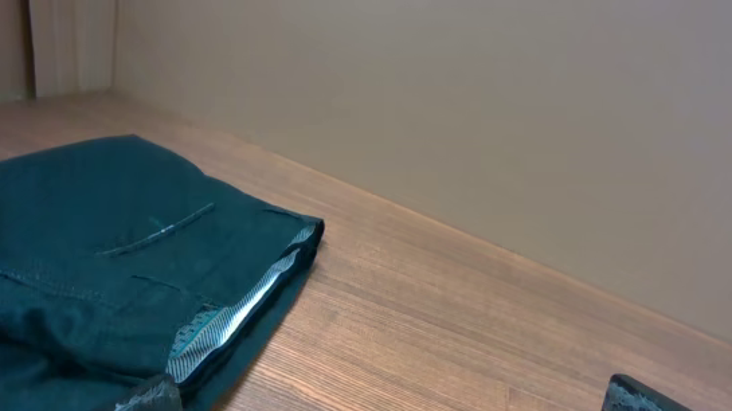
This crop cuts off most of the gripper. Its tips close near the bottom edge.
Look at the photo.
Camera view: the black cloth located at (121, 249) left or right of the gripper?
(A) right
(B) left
(B) left
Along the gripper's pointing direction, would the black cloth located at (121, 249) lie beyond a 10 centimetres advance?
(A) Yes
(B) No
(A) Yes
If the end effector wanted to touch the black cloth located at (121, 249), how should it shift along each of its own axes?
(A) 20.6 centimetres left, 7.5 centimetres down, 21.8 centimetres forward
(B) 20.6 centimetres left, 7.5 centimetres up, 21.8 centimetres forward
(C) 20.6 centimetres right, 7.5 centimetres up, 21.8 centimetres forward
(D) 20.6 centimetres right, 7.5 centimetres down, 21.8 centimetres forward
(A) 20.6 centimetres left, 7.5 centimetres down, 21.8 centimetres forward
